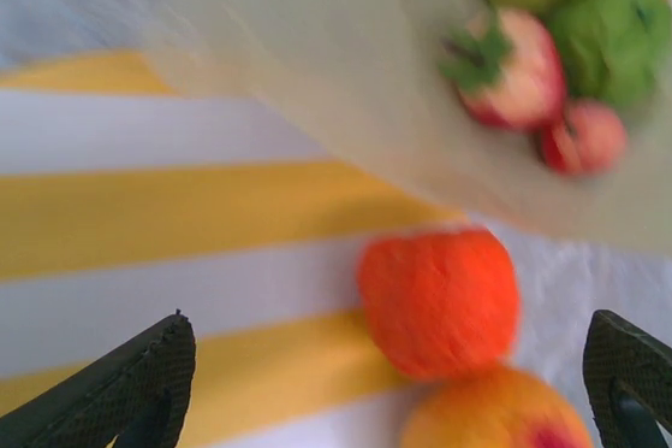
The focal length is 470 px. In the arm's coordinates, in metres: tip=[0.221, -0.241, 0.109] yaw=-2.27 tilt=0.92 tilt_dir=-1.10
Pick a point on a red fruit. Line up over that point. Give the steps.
Red fruit: at (586, 142)
Where the gripper would land: (272, 341)
Error right in the picture ~ 0.150 m
Error up in the picture ~ 0.097 m
Picture right, in the arm's axes = (cos(yaw), sin(yaw)) = (cos(-2.27), sin(-2.27)) = (-0.644, -0.765)
Picture up, in the arm's axes = (-sin(yaw), cos(yaw)) = (0.765, -0.644)
Move = error right * picture right + error up * picture up = 0.150 * (-0.644, -0.765) + 0.097 * (0.765, -0.644) = (-0.022, -0.177) m
Target = tip + move = (0.221, -0.241) + (-0.022, -0.177) = (0.199, -0.418) m
Length of the move = sqrt((-0.022)**2 + (-0.177)**2) = 0.178 m
Lined up before moving (within 0.02 m)? 0.178 >= 0.02, so no
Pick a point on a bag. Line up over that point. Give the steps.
Bag: at (314, 5)
Where the gripper would land: (272, 341)
Error right in the picture ~ 0.010 m
Error up in the picture ~ 0.159 m
Picture right, in the arm's axes = (cos(yaw), sin(yaw)) = (cos(-2.27), sin(-2.27)) = (-0.644, -0.765)
Picture up, in the arm's axes = (-sin(yaw), cos(yaw)) = (0.765, -0.644)
Move = error right * picture right + error up * picture up = 0.010 * (-0.644, -0.765) + 0.159 * (0.765, -0.644) = (0.115, -0.110) m
Target = tip + move = (0.221, -0.241) + (0.115, -0.110) = (0.336, -0.351) m
Length of the move = sqrt(0.115**2 + (-0.110)**2) = 0.159 m
Lined up before moving (within 0.02 m)? 0.159 >= 0.02, so no
